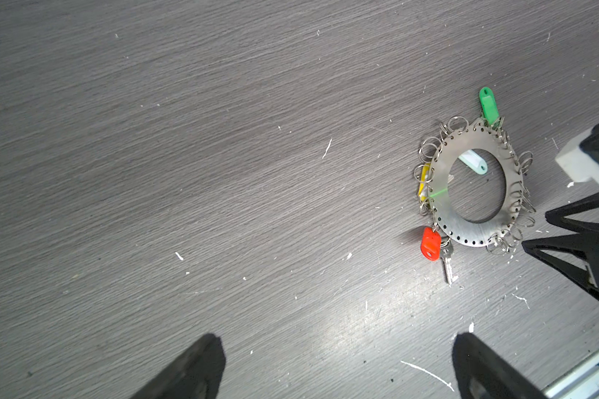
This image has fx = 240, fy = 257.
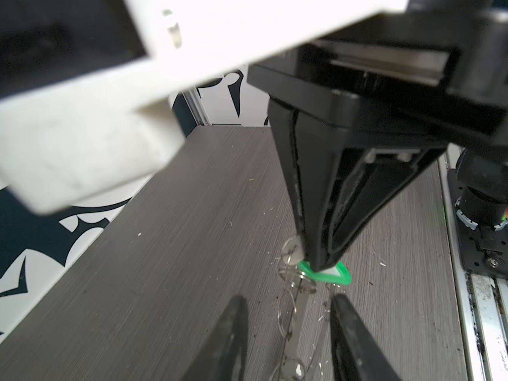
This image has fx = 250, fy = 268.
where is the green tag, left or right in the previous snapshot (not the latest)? right
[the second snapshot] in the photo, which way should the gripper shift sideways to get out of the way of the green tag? left
